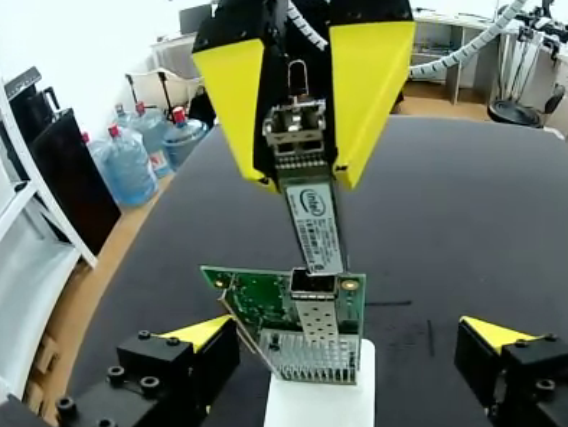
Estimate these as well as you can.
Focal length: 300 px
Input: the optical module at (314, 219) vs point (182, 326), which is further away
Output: point (182, 326)
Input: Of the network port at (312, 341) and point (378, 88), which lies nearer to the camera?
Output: point (378, 88)
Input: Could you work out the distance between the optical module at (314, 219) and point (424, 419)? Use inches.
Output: 7.5 in
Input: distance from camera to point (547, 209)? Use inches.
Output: 11.1 in
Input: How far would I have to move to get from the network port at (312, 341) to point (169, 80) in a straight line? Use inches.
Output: 76.5 in
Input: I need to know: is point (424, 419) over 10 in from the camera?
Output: nope
